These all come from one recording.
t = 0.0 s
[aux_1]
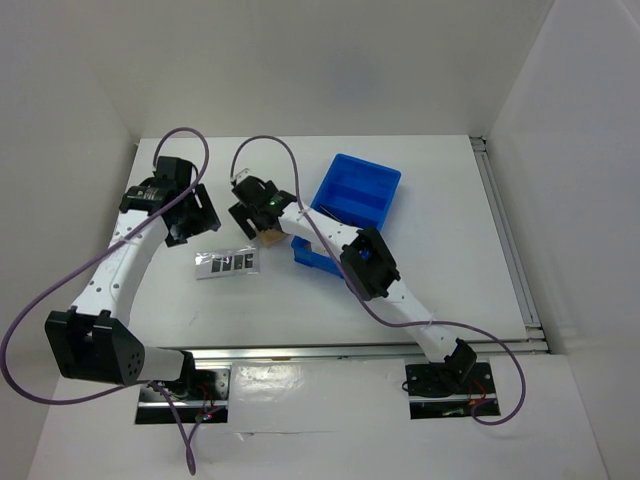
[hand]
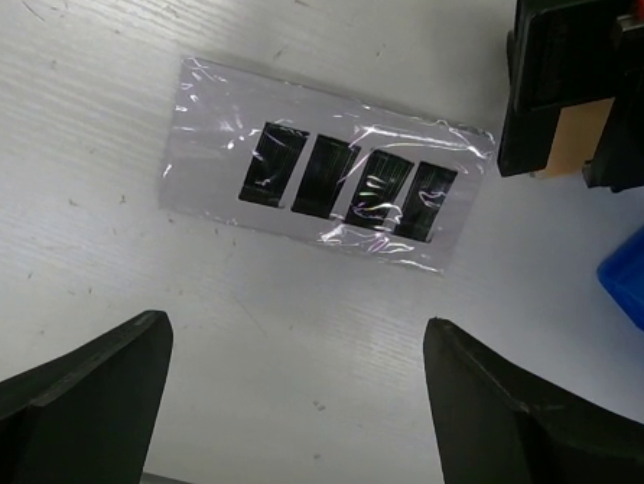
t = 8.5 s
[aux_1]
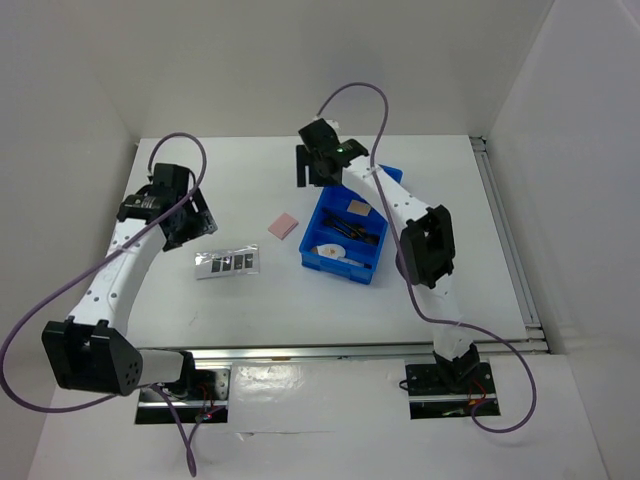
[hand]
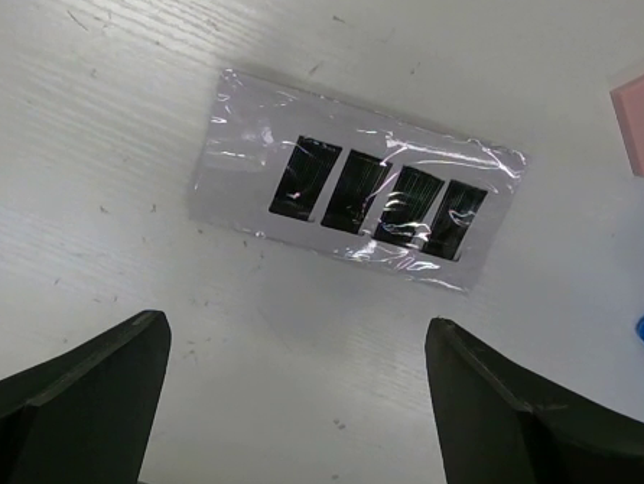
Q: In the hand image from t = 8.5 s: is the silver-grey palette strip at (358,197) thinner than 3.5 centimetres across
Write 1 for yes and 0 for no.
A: 0
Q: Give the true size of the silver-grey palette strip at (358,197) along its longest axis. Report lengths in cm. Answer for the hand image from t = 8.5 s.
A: 16.7 centimetres
